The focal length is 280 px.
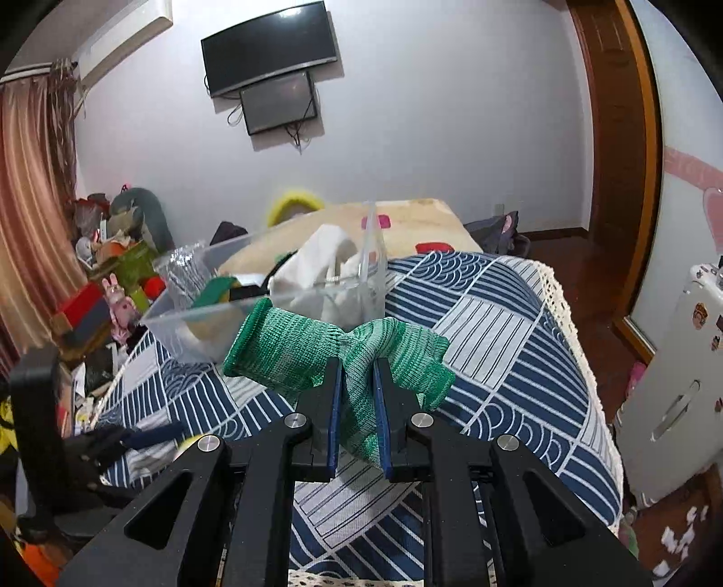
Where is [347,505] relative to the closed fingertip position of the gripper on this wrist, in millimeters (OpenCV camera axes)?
(-5, 87, 6)

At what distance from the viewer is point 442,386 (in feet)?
0.428

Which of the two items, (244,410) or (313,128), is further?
(313,128)

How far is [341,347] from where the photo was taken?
0.419 feet

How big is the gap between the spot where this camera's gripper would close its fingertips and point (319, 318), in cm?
8.1

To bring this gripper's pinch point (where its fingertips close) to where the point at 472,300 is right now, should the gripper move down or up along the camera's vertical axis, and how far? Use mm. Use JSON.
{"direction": "up", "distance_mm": 36}

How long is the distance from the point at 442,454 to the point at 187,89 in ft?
6.346

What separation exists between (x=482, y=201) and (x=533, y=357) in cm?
168.5

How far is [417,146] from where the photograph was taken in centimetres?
138.1

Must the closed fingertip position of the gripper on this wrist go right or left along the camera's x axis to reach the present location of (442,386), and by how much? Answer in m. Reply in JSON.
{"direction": "right", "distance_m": 0.043}

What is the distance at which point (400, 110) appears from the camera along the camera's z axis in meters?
1.262

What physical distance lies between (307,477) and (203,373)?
245 mm

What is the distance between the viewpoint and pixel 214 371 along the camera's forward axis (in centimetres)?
25.9

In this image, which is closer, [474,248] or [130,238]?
[474,248]

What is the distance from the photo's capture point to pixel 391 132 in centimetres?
133.7

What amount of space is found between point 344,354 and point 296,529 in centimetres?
11.9

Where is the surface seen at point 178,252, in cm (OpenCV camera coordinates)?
(-21.1, -5.8, 28.7)

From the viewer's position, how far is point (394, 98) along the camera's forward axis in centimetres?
122.1

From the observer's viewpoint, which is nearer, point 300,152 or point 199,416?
point 199,416

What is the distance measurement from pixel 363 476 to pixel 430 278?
204 mm

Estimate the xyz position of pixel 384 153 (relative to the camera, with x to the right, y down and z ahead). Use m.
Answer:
(0.170, -0.823, 1.404)

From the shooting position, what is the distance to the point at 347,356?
12.4cm

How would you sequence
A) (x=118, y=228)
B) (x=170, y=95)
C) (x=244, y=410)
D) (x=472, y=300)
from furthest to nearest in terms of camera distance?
(x=118, y=228)
(x=170, y=95)
(x=472, y=300)
(x=244, y=410)

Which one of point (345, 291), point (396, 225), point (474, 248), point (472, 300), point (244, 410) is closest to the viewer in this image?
point (345, 291)

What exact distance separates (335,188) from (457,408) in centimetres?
153.3

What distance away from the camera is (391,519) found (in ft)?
0.413

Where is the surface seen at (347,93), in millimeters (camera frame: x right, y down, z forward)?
(-35, -1112, 1203)
